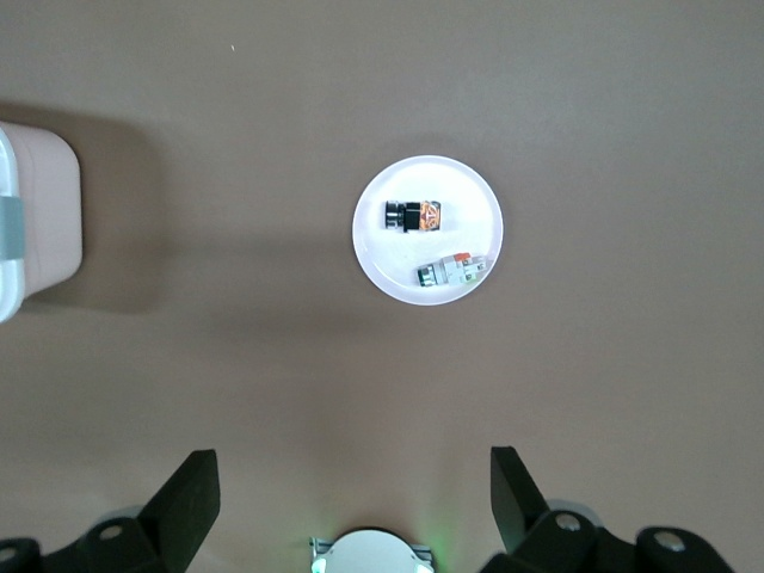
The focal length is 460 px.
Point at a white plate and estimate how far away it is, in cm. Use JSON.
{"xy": [390, 256], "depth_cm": 59.2}
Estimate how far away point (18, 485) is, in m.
0.732
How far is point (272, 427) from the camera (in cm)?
67.3
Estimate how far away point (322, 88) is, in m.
0.552
